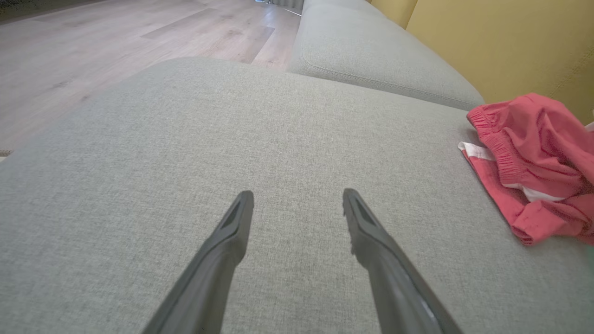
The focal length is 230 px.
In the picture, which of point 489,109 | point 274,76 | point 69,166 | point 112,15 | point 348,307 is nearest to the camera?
point 348,307

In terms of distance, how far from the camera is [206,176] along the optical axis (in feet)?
0.611

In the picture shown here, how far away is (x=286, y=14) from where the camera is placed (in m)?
2.754

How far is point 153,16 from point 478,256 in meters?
2.391

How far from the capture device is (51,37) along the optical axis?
1.165 meters

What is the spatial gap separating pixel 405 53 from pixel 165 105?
68.9 cm

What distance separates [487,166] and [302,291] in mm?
241

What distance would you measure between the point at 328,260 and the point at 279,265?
0.034m

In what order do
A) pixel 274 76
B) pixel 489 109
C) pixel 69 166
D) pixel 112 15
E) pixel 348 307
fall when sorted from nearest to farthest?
1. pixel 348 307
2. pixel 69 166
3. pixel 489 109
4. pixel 274 76
5. pixel 112 15

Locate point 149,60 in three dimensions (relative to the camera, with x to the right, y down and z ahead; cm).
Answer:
(-76.6, -60.6, 115.2)

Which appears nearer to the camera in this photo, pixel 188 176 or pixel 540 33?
pixel 188 176

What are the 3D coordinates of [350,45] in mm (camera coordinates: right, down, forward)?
(149, -367, 627)

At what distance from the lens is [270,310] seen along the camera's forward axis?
0.133 metres

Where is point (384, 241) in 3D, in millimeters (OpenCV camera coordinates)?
(29, 21, 74)

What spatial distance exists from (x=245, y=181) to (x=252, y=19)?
2.557 m

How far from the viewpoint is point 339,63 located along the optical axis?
22.13 inches

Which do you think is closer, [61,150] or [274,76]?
[61,150]

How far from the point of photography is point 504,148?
0.214 metres

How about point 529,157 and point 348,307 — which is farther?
point 529,157

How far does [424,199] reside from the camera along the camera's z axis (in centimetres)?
20.5

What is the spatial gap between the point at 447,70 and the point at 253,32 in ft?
5.546

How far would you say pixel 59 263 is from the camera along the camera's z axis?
0.427 ft

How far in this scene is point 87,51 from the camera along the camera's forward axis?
1.115 m
